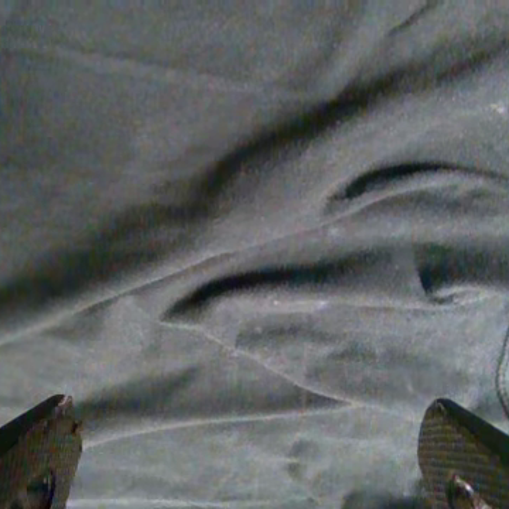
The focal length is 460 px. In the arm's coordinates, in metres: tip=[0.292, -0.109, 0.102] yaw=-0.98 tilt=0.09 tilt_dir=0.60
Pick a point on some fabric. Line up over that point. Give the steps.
Fabric: pixel (260, 221)
Going straight down, the gripper lands at: (250, 250)
Gap right in the picture: about 0.004 m
Gap up in the picture: about 0.014 m
Picture right, in the arm's axes = (cos(yaw), sin(yaw)) = (cos(-0.98), sin(-0.98)) = (0.557, -0.830)
Picture up, in the arm's axes = (-sin(yaw), cos(yaw)) = (0.830, 0.557)
Move = gap right * picture right + gap up * picture up = 0.004 * (0.557, -0.830) + 0.014 * (0.830, 0.557) = (0.014, 0.004) m
New position = tip + move = (0.292, -0.109) + (0.014, 0.004) = (0.306, -0.105) m
Length of the move = sqrt(0.014^2 + 0.004^2) = 0.015 m
Lined up to begin with (within 0.02 m)? 0.015 < 0.02, so yes
